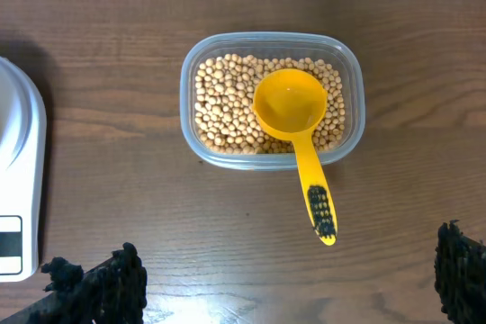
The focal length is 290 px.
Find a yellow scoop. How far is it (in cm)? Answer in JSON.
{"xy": [289, 106], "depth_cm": 27.1}
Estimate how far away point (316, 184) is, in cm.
24.0
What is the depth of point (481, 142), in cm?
34.9
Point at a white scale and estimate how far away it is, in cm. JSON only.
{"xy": [19, 107], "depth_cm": 26.7}
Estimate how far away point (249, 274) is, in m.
0.306
